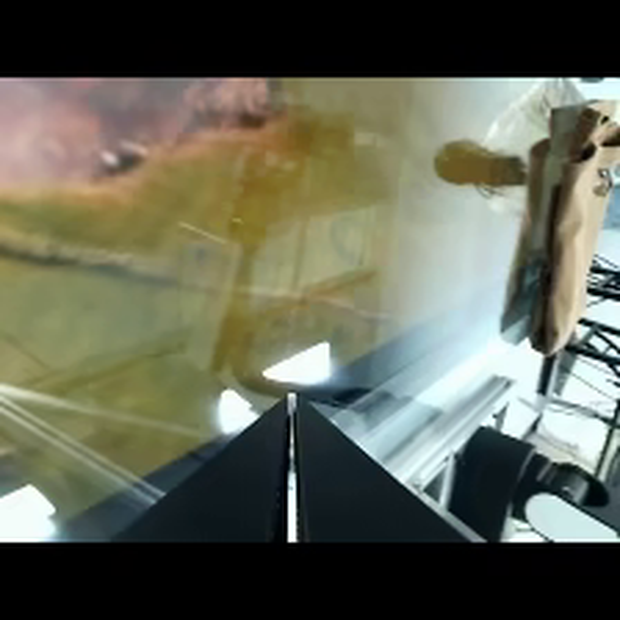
Work out how far pixel 325,294 is from pixel 518,516. (Unit: cm) -> 45.6
In this photo, does pixel 482,153 lie less than 140 centimetres from the point the shot was taken from? Reply YES or NO. -> YES
Work out how far pixel 184,131 is from the camera's viewpoint. (Unit: cm) -> 30.1
Which of pixel 325,294 or pixel 518,516 is the shorter distance from the camera? -> pixel 325,294
